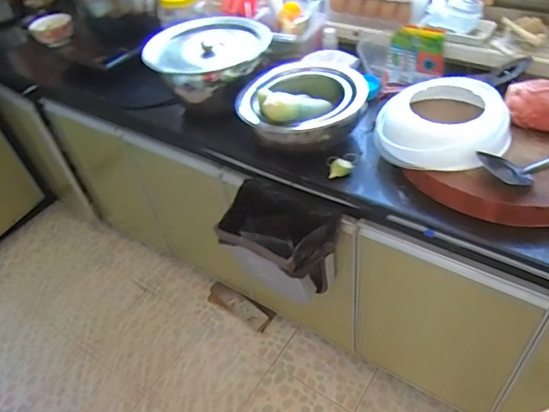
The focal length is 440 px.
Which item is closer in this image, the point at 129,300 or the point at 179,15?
the point at 179,15

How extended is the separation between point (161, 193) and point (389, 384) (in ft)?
3.470

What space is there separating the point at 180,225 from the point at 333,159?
3.231 ft

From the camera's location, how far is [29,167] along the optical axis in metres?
1.850

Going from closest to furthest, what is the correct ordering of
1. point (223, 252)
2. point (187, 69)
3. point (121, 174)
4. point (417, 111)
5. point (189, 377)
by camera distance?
point (417, 111), point (187, 69), point (189, 377), point (223, 252), point (121, 174)

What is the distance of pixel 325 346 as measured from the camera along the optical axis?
146.3 cm

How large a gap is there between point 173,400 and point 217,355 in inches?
7.15

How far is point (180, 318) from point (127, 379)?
9.80 inches

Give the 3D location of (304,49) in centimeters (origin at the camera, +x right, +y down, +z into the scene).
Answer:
(7.6, -39.2, 111.0)

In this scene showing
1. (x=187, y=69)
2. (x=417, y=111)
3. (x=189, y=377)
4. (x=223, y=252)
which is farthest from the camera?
(x=223, y=252)

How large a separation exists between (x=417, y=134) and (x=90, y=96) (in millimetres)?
1026

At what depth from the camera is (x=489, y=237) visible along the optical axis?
0.758 meters

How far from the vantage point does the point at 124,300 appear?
5.368ft

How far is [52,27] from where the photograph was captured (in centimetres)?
147.9

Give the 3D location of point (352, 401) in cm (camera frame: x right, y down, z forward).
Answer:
(23.0, 57.7, 130.3)

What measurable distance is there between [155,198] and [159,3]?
73.3cm

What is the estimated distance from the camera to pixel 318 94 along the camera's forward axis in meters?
0.960

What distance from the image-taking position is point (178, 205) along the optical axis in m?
1.713

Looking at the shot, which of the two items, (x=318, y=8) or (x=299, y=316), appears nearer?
(x=318, y=8)

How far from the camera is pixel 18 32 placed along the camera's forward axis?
72.75 inches

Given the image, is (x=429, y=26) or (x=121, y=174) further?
(x=121, y=174)

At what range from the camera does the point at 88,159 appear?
1715 millimetres

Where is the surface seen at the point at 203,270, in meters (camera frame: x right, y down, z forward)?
(-0.270, 0.244, 1.709)
